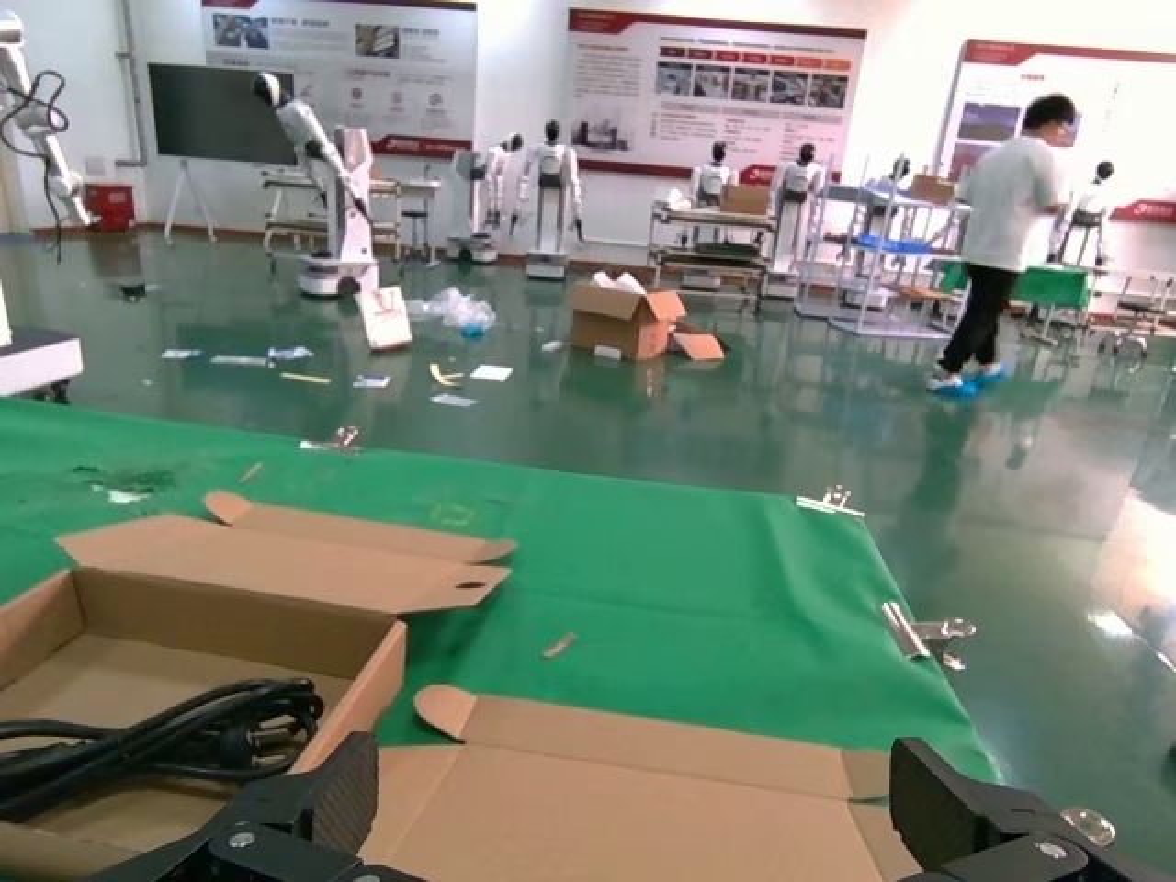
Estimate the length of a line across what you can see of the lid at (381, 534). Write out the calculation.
True size ≈ 29.8 cm
Opposite edges: (207, 505), (508, 556)
Size in pixels = √((508 - 207)² + (556 - 505)²) = 305 px
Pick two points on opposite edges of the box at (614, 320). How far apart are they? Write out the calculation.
True size ≈ 60.8 cm
Opposite edges: (573, 316), (668, 327)
Size in pixels = √((668 - 573)² + (327 - 316)²) = 96 px
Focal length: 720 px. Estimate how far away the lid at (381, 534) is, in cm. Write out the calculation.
Distance = focal length · true size / size in pixels = 720 · 29.8 / 305 = 70.3 cm
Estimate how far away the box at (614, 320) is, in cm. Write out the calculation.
Distance = focal length · true size / size in pixels = 720 · 60.8 / 96 = 456.0 cm
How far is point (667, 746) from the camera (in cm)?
45.4
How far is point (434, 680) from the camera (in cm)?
49.7
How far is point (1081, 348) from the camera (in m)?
6.290
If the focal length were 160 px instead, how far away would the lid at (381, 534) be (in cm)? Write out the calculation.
Distance = focal length · true size / size in pixels = 160 · 29.8 / 305 = 15.6 cm
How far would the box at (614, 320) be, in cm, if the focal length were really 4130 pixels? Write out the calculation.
Distance = focal length · true size / size in pixels = 4130 · 60.8 / 96 = 2615.7 cm
